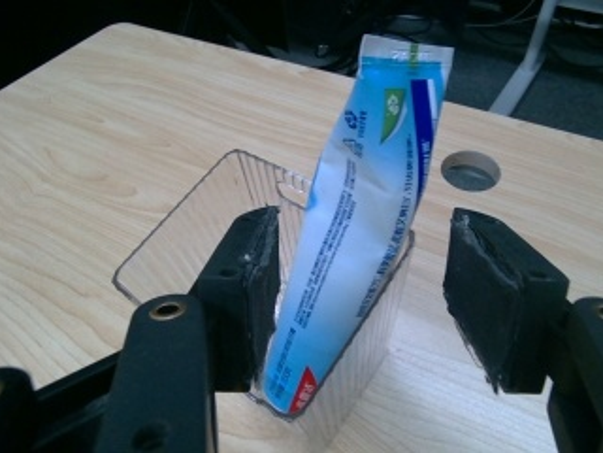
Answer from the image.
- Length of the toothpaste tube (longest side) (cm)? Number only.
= 13.4
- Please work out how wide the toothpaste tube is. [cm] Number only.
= 4.0
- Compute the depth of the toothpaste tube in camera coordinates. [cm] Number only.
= 13.9
